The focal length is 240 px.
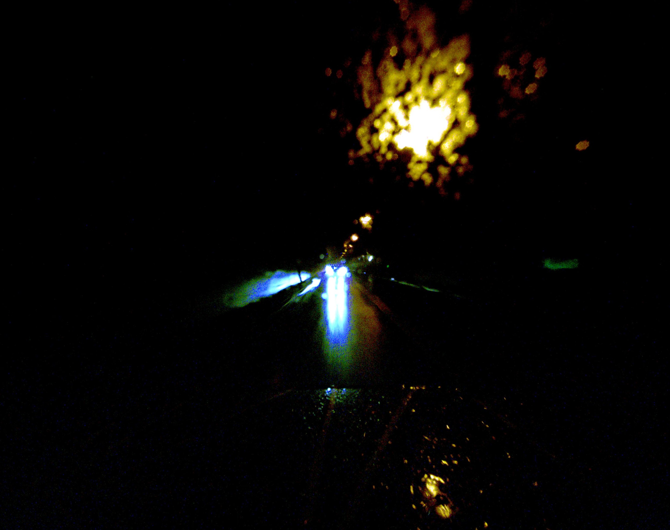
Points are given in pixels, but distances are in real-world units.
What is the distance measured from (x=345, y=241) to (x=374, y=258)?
40.4 ft

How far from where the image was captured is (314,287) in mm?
18580

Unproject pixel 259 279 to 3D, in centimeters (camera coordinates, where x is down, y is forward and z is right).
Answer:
(54, 1072, -352)

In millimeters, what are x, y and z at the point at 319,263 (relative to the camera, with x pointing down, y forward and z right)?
(-789, 45554, -3331)

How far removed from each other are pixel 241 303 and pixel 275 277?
16.6 feet

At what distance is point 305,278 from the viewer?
2436cm

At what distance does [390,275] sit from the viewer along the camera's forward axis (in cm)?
3106

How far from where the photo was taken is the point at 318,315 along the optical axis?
8.10 meters

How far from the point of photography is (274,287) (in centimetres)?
1277

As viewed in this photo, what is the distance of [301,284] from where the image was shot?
67.5ft

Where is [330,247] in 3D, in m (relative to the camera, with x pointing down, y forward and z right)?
(-3.74, 42.92, -1.10)

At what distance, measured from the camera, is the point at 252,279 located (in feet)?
31.9

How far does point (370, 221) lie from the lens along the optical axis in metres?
16.8

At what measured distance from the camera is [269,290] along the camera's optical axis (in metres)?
11.8
